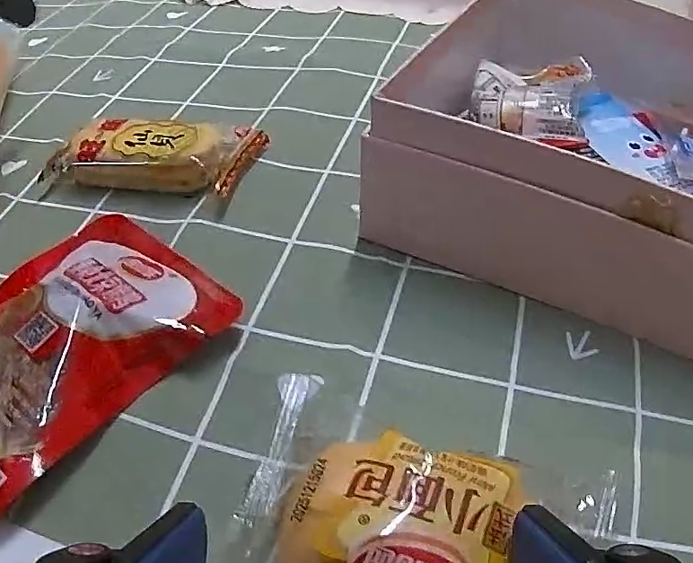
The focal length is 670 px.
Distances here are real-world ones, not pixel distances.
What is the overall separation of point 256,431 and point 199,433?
19mm

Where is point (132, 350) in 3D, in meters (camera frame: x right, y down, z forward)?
(-0.073, 0.023, 0.220)

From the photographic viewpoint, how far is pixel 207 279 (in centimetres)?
24.6

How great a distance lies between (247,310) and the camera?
249mm

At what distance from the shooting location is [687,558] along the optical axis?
0.577ft

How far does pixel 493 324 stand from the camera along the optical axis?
0.803 feet

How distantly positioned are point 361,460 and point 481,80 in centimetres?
23.2

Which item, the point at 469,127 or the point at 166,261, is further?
the point at 166,261

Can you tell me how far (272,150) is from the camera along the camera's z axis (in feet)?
1.064

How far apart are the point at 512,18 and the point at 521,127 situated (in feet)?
0.380

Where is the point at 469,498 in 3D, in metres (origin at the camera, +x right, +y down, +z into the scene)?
(0.030, 0.053, 0.156)

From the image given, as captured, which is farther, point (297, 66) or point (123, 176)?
point (297, 66)

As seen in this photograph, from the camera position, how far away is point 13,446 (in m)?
0.189

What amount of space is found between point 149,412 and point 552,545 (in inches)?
5.95

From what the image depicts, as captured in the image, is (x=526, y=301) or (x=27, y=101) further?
(x=27, y=101)

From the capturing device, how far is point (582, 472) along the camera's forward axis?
200 mm

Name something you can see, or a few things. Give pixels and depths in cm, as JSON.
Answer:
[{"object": "green grid tablecloth", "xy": [440, 346], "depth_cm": 23.7}]

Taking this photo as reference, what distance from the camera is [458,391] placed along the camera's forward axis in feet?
0.730
